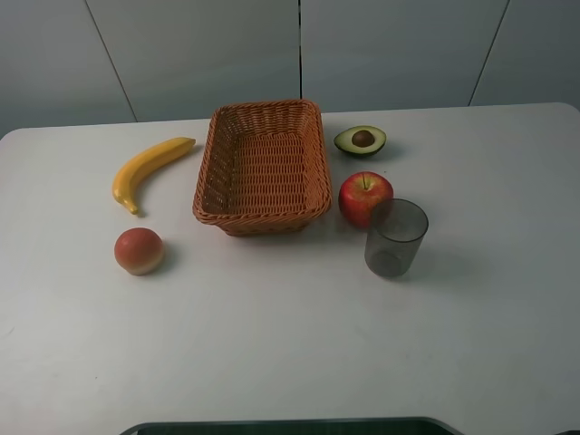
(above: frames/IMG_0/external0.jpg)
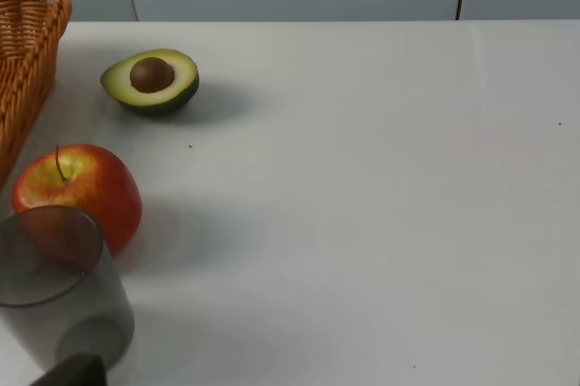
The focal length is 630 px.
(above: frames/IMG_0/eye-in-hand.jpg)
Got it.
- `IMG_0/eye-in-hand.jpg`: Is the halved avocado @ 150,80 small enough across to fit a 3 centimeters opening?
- nope
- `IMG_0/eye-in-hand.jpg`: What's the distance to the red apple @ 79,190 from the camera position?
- 41.4 centimeters
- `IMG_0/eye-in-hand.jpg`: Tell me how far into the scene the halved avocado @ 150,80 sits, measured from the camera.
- 54.1 centimeters
